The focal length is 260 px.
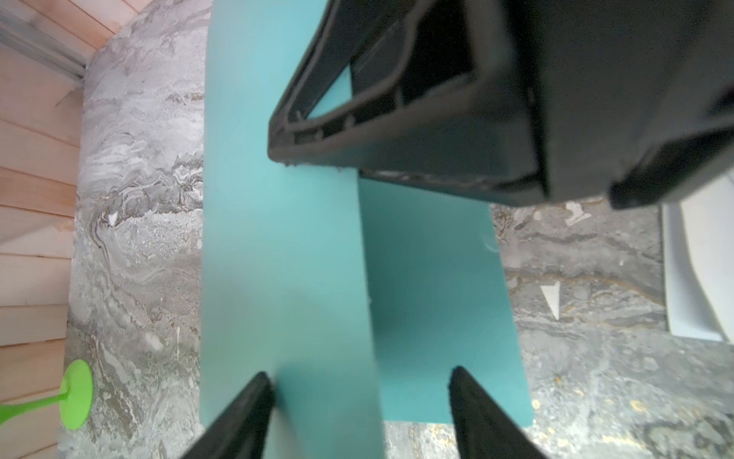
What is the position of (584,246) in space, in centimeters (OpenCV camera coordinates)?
(13.0, 0.5, 14.8)

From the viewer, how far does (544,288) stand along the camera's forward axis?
0.152 m

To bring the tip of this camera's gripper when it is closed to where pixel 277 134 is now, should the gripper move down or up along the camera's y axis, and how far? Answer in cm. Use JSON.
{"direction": "up", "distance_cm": 8.2}

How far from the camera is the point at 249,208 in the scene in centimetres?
11.6

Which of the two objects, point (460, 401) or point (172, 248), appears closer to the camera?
point (460, 401)

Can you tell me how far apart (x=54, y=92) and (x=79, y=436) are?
1.717 ft

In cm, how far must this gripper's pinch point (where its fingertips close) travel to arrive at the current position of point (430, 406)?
9.9

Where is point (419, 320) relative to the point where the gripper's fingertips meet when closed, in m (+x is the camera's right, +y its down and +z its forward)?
(0.042, 0.002, 0.079)

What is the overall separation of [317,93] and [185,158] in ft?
0.971

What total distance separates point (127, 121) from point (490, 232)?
487 millimetres

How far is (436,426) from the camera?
16.4cm

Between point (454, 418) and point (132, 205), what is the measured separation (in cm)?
41.8

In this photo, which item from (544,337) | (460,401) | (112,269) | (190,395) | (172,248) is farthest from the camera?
(112,269)

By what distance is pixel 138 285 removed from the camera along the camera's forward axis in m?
0.303

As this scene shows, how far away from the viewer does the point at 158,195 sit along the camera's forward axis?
31.3 cm

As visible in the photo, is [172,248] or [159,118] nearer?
[172,248]

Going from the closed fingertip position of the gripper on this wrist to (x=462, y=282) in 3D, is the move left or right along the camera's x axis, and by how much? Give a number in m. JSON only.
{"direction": "right", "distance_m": 0.068}

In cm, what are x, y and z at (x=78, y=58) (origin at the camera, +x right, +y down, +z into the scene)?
(-51.4, -30.7, 47.1)

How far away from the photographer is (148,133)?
34.1cm

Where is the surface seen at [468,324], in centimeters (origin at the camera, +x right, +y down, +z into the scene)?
(6.9, 5.2, 16.2)

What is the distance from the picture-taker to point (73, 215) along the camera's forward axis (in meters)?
0.444

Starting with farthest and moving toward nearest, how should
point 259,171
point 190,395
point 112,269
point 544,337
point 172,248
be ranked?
point 112,269, point 172,248, point 190,395, point 544,337, point 259,171

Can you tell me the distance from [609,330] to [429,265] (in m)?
0.099

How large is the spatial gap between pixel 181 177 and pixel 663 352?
0.416 m

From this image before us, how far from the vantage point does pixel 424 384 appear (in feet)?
0.551

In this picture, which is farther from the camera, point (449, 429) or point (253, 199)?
point (449, 429)

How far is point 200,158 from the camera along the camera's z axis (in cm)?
29.1
